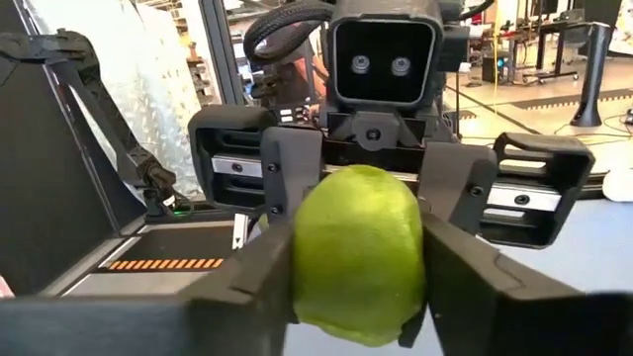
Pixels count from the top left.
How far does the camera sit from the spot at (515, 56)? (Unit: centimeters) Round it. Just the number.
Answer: 465
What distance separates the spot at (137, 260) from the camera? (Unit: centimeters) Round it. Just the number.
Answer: 222
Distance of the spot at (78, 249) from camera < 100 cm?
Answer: no
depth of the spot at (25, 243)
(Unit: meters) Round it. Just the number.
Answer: 1.93
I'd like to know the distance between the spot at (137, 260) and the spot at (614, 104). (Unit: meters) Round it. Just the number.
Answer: 5.20
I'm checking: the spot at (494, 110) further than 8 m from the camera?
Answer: no
